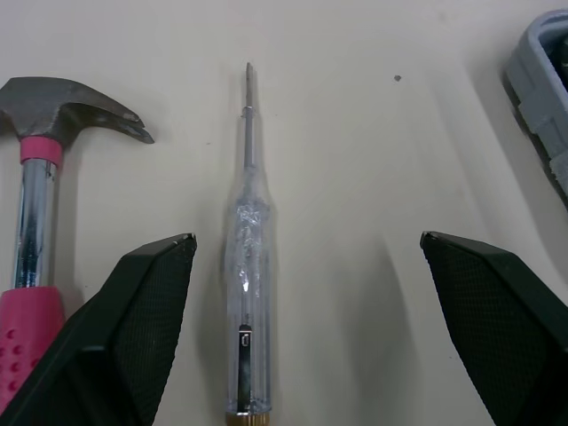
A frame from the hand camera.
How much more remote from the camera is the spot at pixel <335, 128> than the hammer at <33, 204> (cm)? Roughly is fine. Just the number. 3
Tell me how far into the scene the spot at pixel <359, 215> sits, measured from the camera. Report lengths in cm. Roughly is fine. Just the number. 13
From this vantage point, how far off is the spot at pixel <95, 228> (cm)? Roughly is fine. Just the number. 13
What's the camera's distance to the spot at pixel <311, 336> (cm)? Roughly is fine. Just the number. 11
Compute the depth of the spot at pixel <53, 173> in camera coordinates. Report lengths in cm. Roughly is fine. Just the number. 12
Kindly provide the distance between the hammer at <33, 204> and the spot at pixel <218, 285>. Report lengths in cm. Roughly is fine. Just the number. 7
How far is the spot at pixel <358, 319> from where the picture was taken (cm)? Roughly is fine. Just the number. 11
